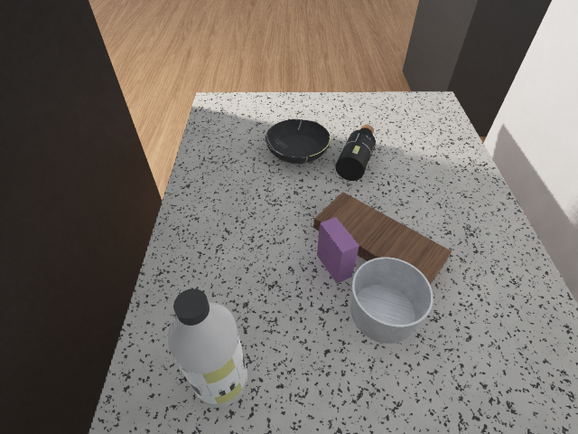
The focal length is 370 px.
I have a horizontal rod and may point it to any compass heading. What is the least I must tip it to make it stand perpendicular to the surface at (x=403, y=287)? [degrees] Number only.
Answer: 7
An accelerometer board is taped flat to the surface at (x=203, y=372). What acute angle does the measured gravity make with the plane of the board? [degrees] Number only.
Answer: 0
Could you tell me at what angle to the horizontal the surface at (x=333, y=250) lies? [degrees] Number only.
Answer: 89
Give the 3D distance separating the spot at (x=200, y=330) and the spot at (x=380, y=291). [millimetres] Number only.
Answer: 312
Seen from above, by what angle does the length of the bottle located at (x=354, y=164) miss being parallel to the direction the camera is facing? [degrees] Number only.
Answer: 22
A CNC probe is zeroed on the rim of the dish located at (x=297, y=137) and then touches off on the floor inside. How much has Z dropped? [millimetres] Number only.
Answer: 30
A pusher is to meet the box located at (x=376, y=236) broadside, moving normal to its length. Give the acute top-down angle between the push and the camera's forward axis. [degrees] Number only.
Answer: 40
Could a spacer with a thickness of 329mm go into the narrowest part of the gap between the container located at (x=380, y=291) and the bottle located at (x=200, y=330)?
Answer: No.
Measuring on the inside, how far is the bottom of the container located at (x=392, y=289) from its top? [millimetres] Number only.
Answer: 61
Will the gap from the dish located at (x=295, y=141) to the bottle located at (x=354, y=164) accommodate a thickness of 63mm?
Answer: No.
